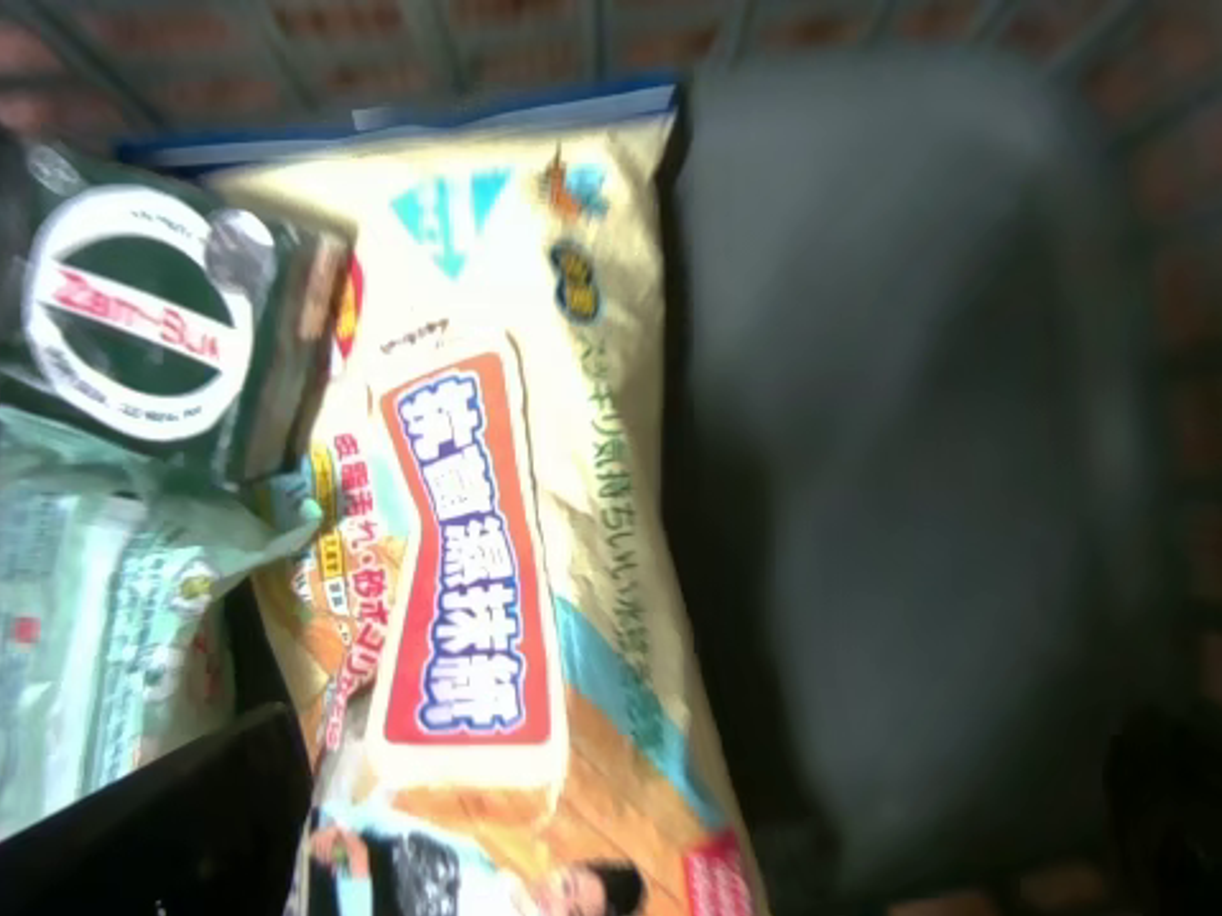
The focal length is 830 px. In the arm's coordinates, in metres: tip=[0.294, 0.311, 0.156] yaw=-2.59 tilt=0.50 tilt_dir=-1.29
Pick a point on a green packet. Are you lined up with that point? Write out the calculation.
Green packet: at (164, 343)
Going straight down, the gripper lands at: (639, 624)
Gap right in the picture ≈ -0.103 m
Gap up in the picture ≈ 0.061 m
Picture right, in the arm's axes = (cos(yaw), sin(yaw)) = (cos(-2.59), sin(-2.59)) = (-0.852, -0.524)
Picture up, in the arm's axes = (-sin(yaw), cos(yaw)) = (0.524, -0.852)
Move = gap right * picture right + gap up * picture up = -0.103 * (-0.852, -0.524) + 0.061 * (0.524, -0.852) = (0.120, 0.002) m
Goal = tip + move = (0.294, 0.311) + (0.120, 0.002) = (0.414, 0.313) m
Distance to move = sqrt(0.120^2 + 0.002^2) = 0.120 m
Lined up (within 0.02 m)? 0.120 >= 0.02, so no
